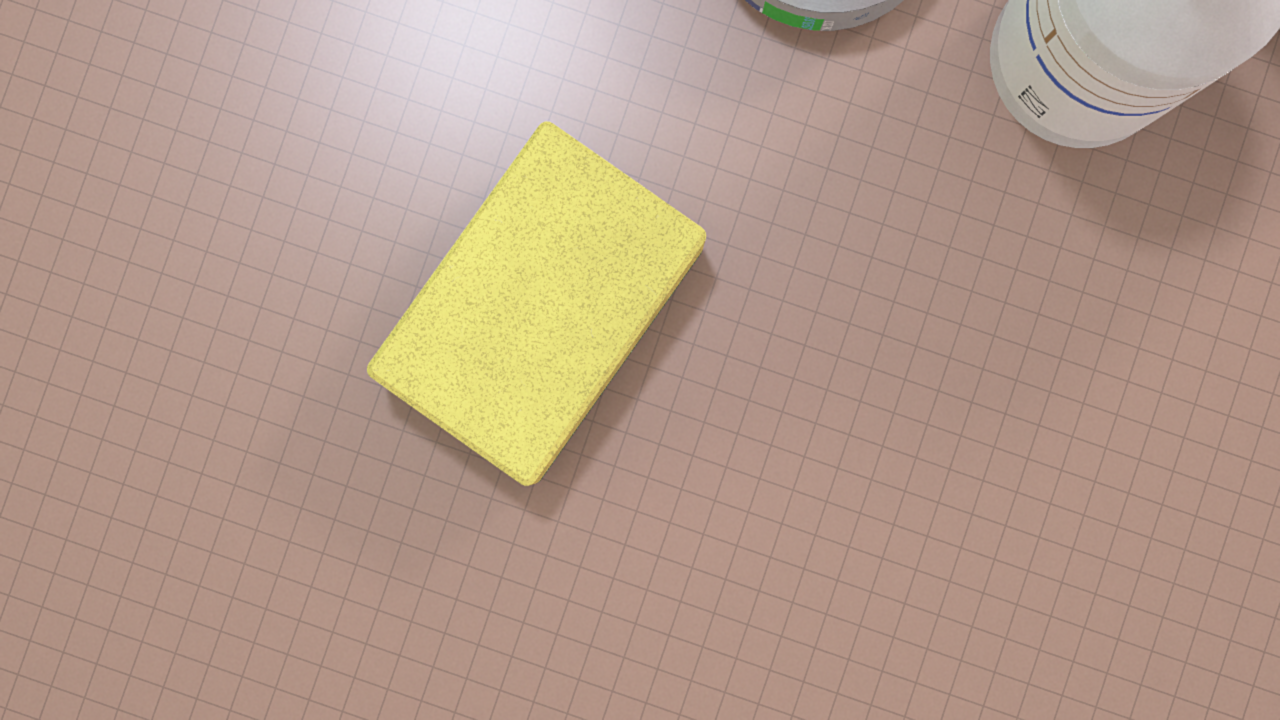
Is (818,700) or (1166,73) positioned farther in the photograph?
(818,700)

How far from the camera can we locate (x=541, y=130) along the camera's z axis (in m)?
0.598

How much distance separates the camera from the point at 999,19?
63.2 centimetres

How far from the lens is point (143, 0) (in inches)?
25.22

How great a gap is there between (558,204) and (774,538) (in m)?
0.142

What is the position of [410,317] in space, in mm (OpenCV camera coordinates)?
(-77, -14, 595)

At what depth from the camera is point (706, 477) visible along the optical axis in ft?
2.070

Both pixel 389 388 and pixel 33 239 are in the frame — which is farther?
pixel 33 239

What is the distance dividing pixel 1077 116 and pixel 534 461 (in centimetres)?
21.5

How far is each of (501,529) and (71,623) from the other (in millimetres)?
156

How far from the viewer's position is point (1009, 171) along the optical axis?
0.637 metres

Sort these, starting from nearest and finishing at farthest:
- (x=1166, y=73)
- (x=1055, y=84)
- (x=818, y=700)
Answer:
(x=1166, y=73)
(x=1055, y=84)
(x=818, y=700)

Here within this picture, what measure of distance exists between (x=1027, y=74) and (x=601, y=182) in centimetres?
14.8

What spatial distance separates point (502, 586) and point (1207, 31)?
300 millimetres

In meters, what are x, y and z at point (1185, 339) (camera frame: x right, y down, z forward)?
(0.195, -0.007, 0.633)

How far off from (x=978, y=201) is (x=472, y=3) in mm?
196

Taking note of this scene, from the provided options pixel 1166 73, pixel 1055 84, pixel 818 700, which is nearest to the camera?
pixel 1166 73

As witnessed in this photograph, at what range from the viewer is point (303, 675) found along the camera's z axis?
0.628 metres

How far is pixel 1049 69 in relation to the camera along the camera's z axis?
22.49 inches

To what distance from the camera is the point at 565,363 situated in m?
0.594

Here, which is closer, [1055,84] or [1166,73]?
[1166,73]

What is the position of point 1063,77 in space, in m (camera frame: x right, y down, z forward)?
(0.135, -0.090, 0.566)

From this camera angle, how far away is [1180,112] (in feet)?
2.092
